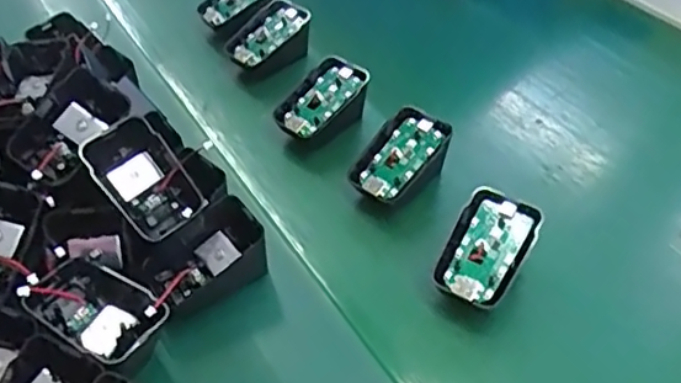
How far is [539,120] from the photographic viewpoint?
0.521m

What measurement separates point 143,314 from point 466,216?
0.627 ft

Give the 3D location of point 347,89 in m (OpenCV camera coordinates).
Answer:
(0.005, -0.074, 0.505)

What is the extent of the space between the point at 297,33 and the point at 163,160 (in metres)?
0.202

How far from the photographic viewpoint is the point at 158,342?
367mm

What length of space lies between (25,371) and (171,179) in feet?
0.416

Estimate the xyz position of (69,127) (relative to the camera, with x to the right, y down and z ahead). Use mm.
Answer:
(-164, -39, 418)

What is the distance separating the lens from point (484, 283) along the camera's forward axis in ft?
1.267

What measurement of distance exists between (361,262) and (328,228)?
0.035 m

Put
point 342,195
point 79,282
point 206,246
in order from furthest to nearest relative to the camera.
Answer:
point 342,195 → point 206,246 → point 79,282

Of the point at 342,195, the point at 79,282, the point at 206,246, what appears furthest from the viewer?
the point at 342,195

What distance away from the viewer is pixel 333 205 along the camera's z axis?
1.550 ft

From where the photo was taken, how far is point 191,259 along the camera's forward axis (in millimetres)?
407

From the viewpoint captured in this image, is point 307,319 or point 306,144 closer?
point 307,319

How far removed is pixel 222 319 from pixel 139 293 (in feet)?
0.160

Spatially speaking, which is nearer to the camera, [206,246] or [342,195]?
[206,246]

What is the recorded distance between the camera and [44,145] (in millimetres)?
418

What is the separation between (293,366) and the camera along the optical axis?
0.369 meters

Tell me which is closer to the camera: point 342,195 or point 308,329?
point 308,329

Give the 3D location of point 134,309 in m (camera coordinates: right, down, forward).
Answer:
(-0.108, 0.062, 0.363)

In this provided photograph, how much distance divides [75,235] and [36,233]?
0.89 inches

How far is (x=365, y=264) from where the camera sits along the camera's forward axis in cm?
44.0

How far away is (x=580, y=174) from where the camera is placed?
0.485 metres
